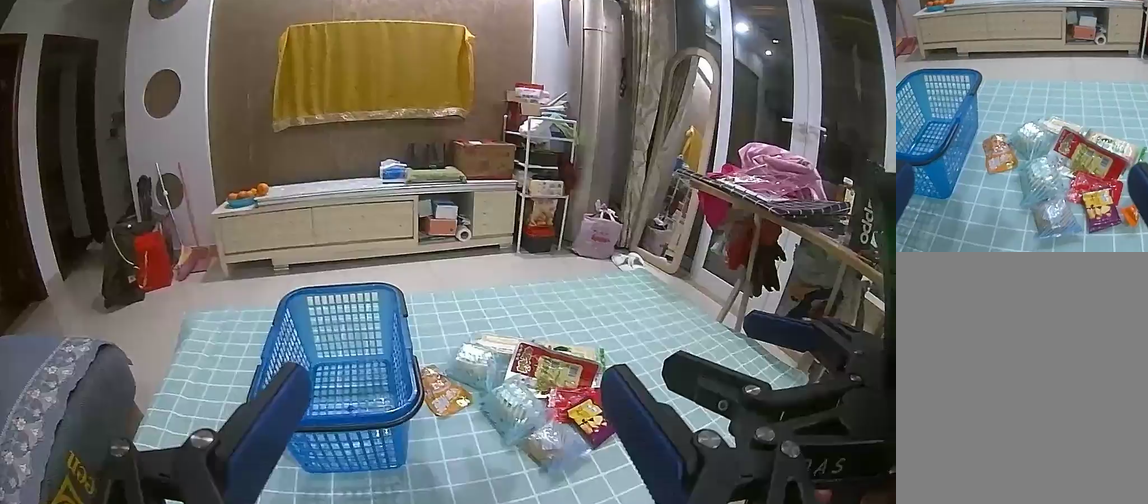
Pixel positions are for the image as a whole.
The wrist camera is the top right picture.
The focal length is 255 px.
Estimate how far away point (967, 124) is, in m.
0.464
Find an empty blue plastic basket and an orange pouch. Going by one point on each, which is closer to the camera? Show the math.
Empty blue plastic basket: pixel (937, 174), depth: about 35.2 cm
Orange pouch: pixel (999, 153), depth: about 47.7 cm
Compare the depths: 35.2 < 47.7
Answer: empty blue plastic basket
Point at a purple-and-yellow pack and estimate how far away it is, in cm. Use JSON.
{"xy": [1101, 207], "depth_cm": 35.4}
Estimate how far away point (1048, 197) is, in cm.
38.0
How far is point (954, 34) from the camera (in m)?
1.828
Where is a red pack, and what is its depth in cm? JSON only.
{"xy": [1089, 155], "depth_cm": 43.2}
